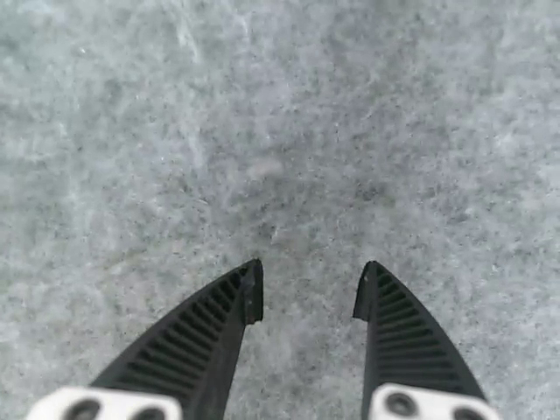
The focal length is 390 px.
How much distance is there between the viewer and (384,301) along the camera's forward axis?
0.354 ft

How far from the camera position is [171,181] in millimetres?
137

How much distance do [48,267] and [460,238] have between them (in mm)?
146

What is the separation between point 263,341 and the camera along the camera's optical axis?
0.460 ft

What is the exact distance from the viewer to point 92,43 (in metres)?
0.14

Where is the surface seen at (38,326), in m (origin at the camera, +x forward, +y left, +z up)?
(0.137, 0.087, -0.040)

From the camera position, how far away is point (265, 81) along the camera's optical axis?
138 millimetres

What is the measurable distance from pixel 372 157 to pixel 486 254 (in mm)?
55

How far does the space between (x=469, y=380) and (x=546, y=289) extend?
0.285 feet

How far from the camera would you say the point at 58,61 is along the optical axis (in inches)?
5.29

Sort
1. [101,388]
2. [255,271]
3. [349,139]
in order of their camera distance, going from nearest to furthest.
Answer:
[101,388] < [255,271] < [349,139]

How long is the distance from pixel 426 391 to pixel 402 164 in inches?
3.29

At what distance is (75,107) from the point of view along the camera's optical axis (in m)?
0.14

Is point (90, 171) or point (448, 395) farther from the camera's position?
point (90, 171)

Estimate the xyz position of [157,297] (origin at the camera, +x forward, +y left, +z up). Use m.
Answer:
(0.138, 0.046, -0.031)

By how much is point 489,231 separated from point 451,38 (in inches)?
2.77

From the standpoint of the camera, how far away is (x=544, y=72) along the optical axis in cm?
14.3

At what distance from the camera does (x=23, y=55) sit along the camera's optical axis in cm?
13.4

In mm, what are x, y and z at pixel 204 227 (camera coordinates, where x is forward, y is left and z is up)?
(138, 30, -6)

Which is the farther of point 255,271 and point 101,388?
point 255,271

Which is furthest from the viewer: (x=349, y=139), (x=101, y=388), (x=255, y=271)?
(x=349, y=139)

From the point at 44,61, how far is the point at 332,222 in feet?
0.37
